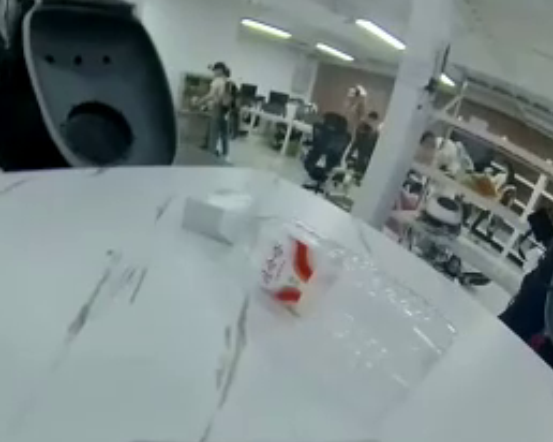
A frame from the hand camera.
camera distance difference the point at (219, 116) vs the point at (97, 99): 4.41 m
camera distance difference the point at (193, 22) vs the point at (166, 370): 4.47 m
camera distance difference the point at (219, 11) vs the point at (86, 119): 4.26 m
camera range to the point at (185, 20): 4.52 m
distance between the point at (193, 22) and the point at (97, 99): 4.82 m
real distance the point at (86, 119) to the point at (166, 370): 0.67 m
